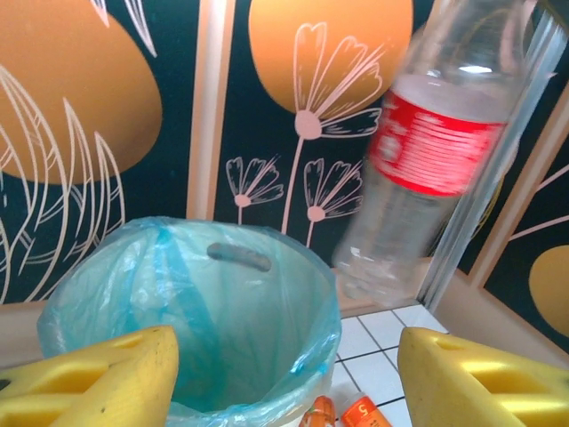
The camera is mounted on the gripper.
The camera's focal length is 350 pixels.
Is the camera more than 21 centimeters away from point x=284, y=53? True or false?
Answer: true
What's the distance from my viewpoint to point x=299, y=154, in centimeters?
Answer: 57.6 centimeters from the camera.
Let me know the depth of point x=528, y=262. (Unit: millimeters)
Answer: About 703 millimeters from the camera.
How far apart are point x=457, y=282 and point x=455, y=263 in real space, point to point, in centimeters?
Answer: 4.8 centimeters or so.
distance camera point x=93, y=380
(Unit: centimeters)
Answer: Estimated at 7.1 centimeters.
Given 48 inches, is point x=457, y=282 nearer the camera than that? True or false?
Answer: true
